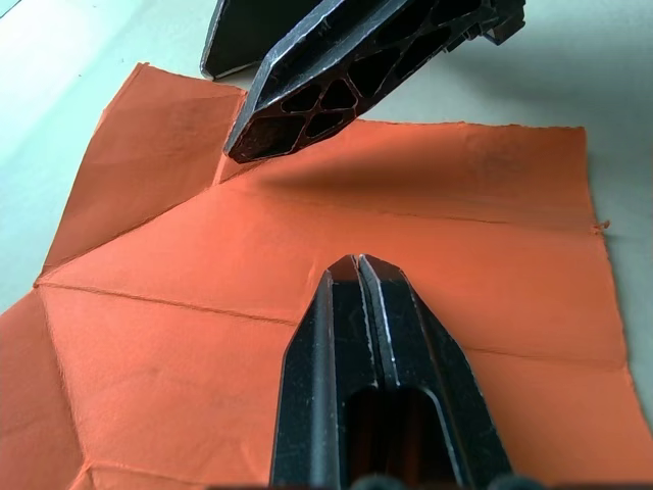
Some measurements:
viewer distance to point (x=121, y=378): 9.1 centimetres
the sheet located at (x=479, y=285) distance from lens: 9.8 centimetres
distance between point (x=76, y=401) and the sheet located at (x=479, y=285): 9.9 centimetres
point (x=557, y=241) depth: 10.3 centimetres
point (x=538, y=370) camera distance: 8.6 centimetres
